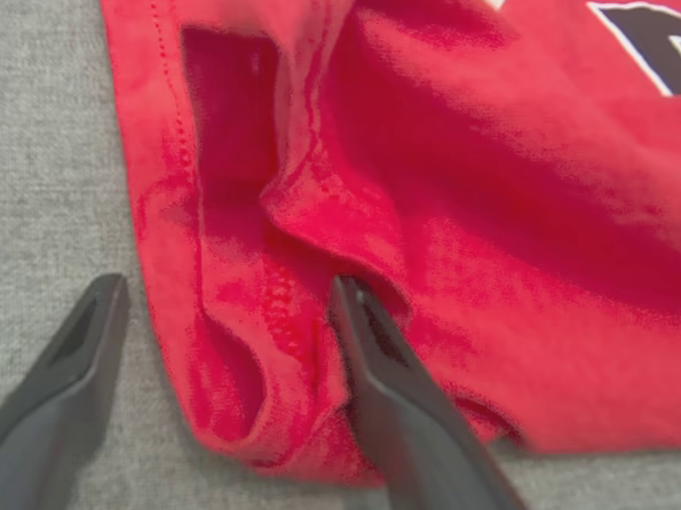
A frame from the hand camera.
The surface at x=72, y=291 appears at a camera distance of 8.6 centimetres.
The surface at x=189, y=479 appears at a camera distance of 8.0 centimetres.
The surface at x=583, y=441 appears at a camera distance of 10.2 centimetres.
